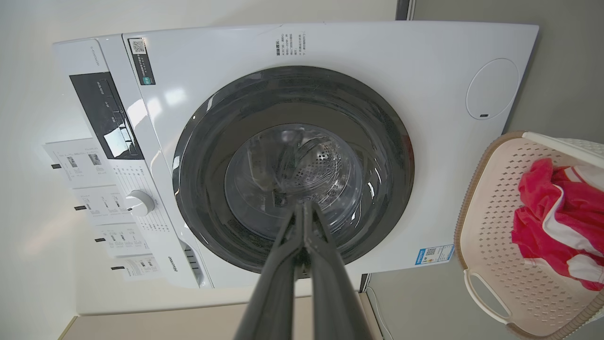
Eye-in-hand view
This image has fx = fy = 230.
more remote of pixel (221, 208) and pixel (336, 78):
pixel (221, 208)
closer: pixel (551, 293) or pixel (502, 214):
pixel (551, 293)
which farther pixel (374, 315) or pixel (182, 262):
pixel (374, 315)
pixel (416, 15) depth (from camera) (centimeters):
81.6
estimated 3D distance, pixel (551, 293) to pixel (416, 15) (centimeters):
90.5
